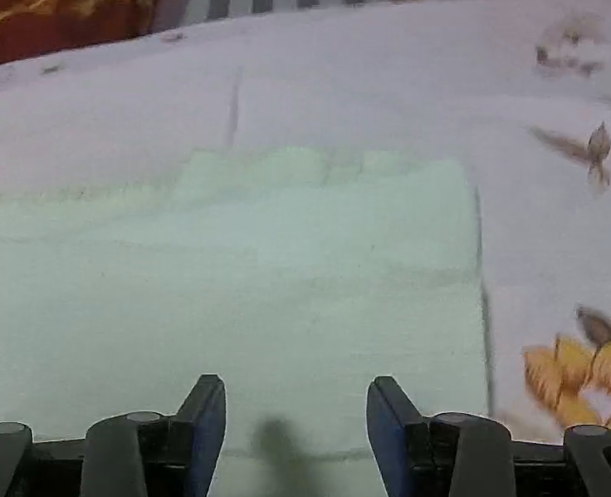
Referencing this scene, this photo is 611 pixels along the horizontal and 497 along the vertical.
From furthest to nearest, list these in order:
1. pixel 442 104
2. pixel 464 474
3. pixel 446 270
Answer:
pixel 442 104 > pixel 446 270 > pixel 464 474

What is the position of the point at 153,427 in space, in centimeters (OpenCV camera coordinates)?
(-2.5, 3.0, 9.8)

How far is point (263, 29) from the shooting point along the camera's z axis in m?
0.46

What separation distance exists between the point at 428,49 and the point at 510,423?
0.29 m

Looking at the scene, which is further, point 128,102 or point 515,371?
point 128,102

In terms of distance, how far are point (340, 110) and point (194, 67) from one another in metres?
0.13

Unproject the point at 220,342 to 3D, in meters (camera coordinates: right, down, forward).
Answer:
(-0.033, 0.036, 0.235)

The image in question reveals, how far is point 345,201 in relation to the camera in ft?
0.96

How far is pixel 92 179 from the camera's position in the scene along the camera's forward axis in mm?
331

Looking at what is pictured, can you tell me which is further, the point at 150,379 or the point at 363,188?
the point at 363,188

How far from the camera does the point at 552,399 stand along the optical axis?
20.4 cm

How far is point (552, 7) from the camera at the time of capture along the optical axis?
458 millimetres

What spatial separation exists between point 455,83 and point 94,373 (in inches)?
10.88

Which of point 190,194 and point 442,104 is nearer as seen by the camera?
point 190,194

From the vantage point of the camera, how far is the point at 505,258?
0.26 metres

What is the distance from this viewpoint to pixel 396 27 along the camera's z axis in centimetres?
44.3

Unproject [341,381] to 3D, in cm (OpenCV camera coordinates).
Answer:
(1.3, 4.7, 21.6)

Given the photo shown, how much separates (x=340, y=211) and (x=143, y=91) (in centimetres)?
19.5

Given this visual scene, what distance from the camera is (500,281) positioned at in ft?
0.82

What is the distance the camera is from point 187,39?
0.48 meters

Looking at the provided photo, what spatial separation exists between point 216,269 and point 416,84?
0.628 feet

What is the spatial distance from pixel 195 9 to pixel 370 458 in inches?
52.80

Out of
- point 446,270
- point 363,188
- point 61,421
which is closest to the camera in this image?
point 61,421
